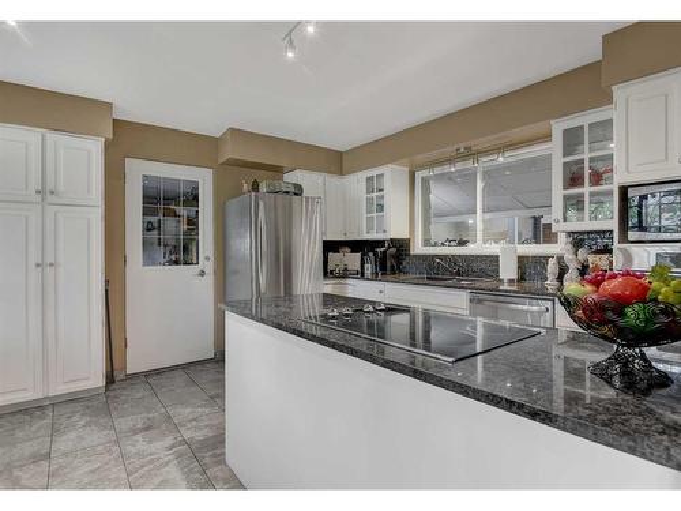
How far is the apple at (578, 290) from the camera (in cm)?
85.4
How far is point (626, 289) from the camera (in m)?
0.772
